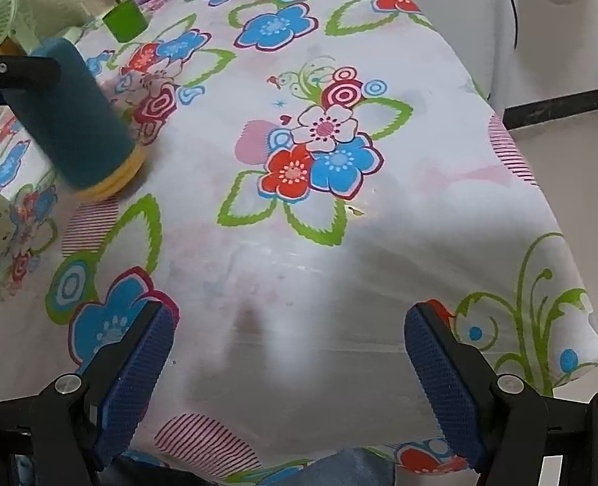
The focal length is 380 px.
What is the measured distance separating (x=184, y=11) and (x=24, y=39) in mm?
392

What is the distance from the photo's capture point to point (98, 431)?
6.5 cm

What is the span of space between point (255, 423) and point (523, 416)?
0.115 m

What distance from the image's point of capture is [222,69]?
0.288 meters

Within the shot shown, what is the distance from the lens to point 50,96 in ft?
0.569

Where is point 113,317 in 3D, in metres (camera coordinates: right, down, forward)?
(-0.107, 0.045, 0.198)

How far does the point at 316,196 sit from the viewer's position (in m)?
0.195

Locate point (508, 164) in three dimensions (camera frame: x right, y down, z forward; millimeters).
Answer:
(109, -38, 170)

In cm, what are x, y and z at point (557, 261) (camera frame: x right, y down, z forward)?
(11.6, 1.1, 13.9)

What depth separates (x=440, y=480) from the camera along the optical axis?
65.5 cm

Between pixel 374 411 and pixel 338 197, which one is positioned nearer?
pixel 374 411

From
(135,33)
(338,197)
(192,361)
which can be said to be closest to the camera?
(192,361)

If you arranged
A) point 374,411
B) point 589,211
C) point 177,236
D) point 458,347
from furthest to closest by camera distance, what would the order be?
point 589,211, point 177,236, point 374,411, point 458,347

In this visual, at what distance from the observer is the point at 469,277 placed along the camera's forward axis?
0.496ft

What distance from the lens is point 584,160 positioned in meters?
0.886

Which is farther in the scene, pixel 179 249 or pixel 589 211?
pixel 589 211

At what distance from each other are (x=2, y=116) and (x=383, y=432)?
0.733 metres

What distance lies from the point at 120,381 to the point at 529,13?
3.411 feet

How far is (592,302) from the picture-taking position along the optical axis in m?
0.713

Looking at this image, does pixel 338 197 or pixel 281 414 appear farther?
pixel 338 197

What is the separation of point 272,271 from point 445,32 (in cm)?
80.0

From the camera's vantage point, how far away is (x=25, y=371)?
198mm

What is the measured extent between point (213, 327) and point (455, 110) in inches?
7.03
